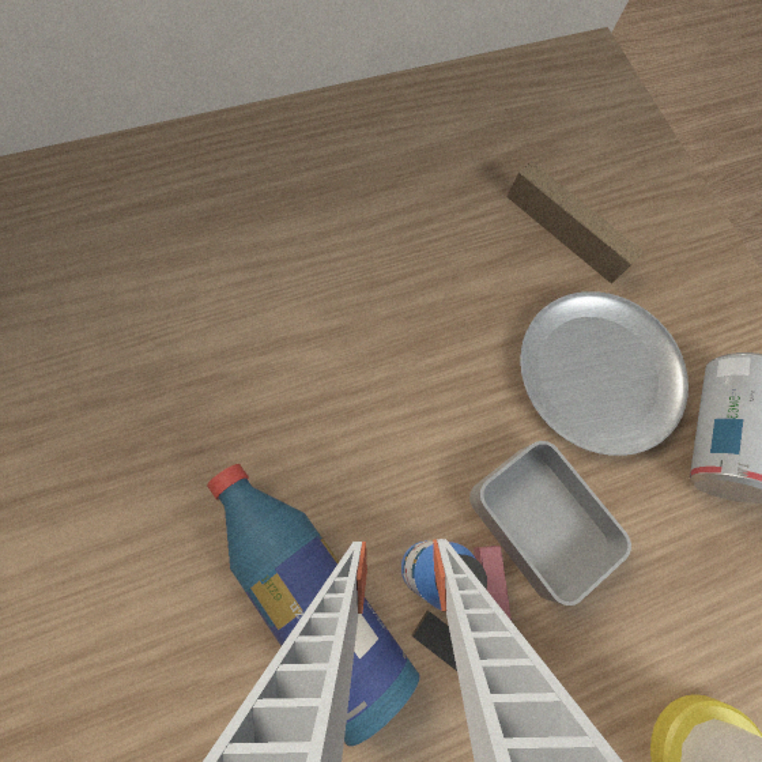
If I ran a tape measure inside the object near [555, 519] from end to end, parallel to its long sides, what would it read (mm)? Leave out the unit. 111
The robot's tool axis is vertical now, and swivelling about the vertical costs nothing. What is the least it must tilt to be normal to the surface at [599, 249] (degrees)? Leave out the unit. 89
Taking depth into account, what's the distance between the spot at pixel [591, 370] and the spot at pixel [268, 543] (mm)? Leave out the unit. 339
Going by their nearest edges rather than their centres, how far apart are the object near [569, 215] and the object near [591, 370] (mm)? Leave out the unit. 22
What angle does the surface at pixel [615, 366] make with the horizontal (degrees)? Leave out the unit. 0
